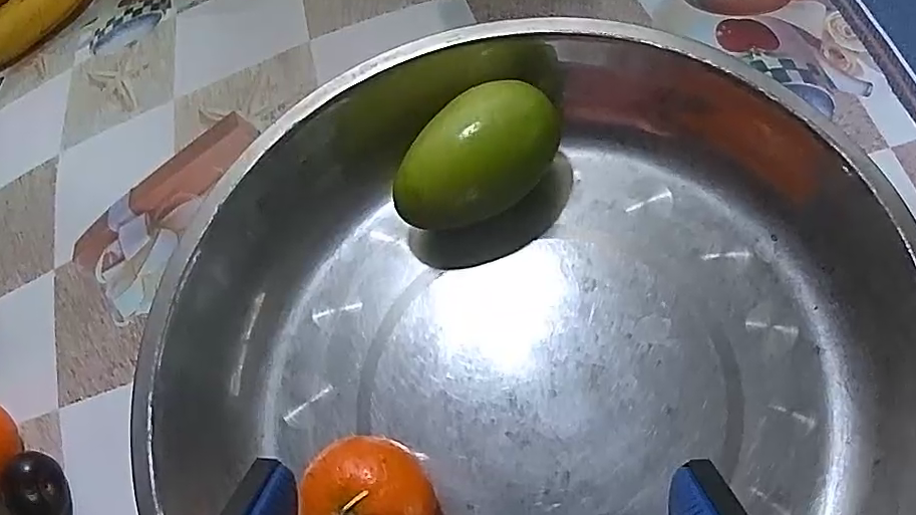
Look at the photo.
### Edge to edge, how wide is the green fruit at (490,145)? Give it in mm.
Roughly 36 mm.

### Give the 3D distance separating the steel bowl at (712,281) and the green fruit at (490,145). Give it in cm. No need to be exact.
Looks like 8 cm.

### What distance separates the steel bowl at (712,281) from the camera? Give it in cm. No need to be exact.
Around 18 cm.

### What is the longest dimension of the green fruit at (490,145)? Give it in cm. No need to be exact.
I'd put the green fruit at (490,145) at 6 cm.

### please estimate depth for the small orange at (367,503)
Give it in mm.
It's roughly 145 mm from the lens.

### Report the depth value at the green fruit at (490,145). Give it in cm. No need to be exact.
Roughly 17 cm.

